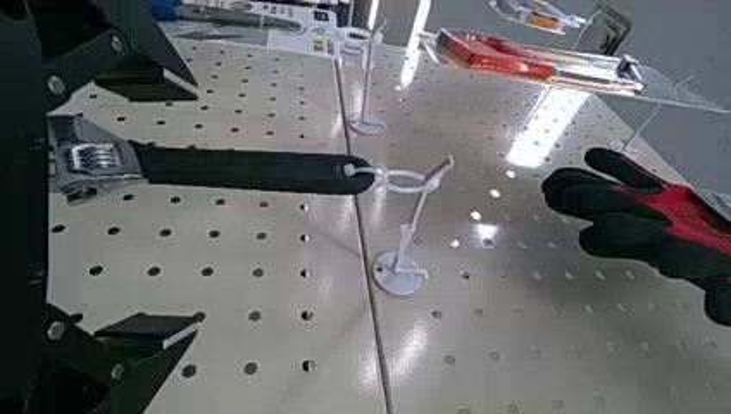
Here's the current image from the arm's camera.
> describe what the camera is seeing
A black gripper is by an adjustable wrench with a black handle that's tethered to a hook on a light pegboard, with a red and black glove and other packaged items hanging around it.
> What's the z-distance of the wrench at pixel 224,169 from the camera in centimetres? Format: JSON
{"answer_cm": 15.6}
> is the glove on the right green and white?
No, it's red and black.
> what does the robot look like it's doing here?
Taking a tool off, or hanging it on, a pegboard hook.
